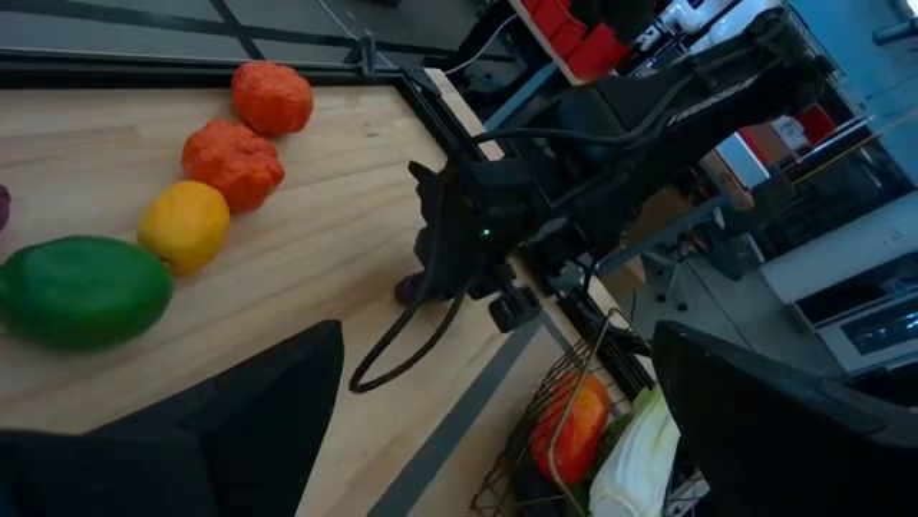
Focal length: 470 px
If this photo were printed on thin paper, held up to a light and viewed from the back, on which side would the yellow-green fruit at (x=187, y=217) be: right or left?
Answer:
Right.
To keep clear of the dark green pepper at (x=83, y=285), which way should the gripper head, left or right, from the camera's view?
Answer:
Right.
